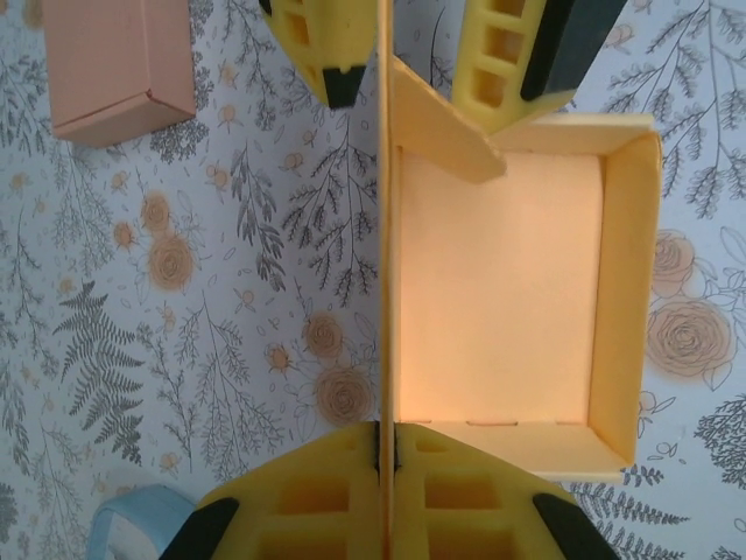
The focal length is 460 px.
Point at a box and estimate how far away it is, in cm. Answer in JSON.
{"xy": [118, 53], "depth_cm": 31.3}
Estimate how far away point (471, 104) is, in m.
0.127
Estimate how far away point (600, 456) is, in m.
0.197
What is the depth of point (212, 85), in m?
0.335
